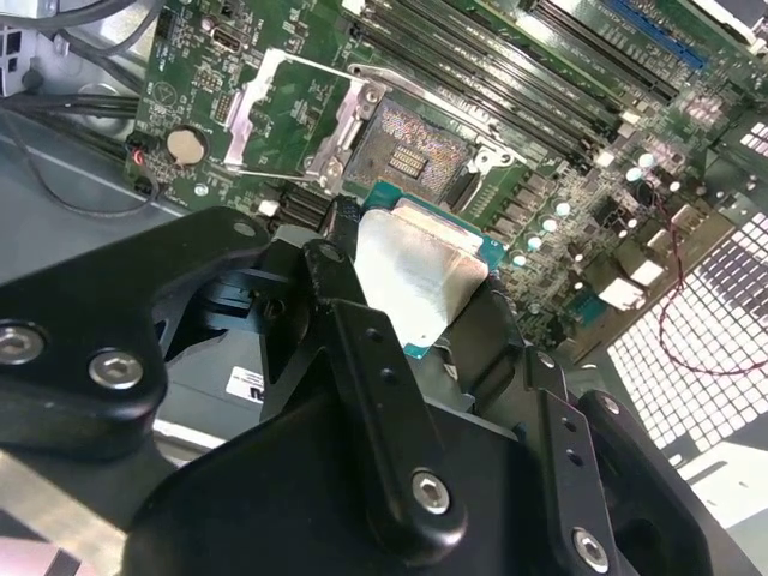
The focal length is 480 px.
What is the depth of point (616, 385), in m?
0.282
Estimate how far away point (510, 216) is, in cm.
28.5
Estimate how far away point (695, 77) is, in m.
0.240
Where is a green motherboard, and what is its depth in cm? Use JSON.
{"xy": [561, 125], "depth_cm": 25.4}
